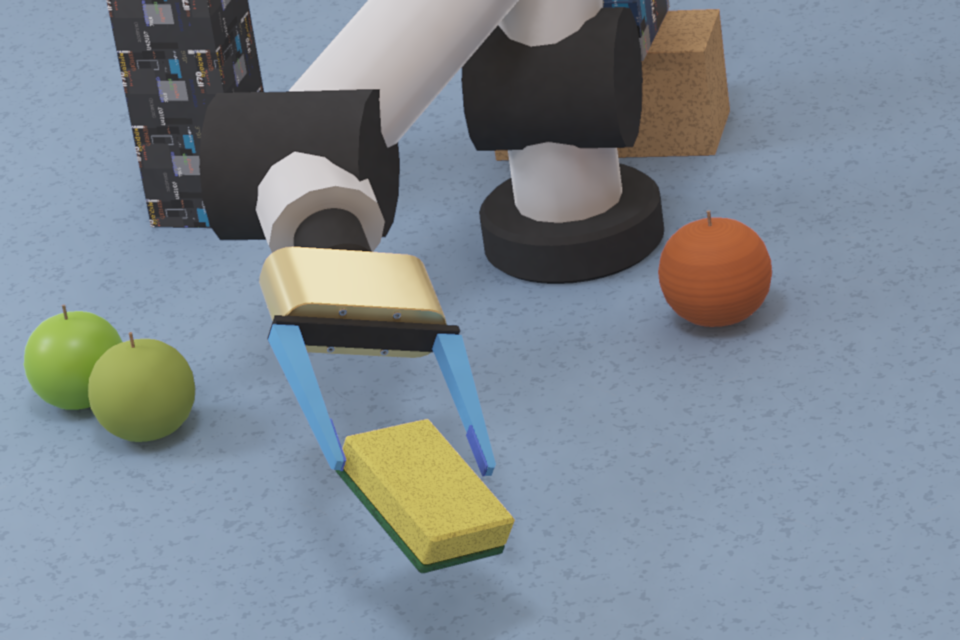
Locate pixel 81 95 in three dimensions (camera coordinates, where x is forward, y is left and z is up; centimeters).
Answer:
(264.2, 31.1, 17.5)

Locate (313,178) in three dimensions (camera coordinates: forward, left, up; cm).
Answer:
(204.9, 10.1, 8.6)

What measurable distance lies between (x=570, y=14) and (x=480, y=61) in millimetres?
67

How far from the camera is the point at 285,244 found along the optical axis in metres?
2.062

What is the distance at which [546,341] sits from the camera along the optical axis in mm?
2189

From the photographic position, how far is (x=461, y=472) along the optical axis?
1893 millimetres

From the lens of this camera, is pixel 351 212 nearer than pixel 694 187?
Yes

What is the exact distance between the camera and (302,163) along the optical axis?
2061mm

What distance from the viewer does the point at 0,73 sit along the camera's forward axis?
2.702 metres

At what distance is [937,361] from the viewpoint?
2.100 m

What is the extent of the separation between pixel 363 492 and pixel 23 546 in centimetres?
26.7

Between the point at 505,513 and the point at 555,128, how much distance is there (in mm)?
415

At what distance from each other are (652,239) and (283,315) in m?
0.381

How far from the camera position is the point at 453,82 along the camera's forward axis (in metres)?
2.571

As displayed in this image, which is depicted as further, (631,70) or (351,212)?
(631,70)

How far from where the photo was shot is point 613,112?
2199 millimetres

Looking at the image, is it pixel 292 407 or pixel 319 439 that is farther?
pixel 292 407
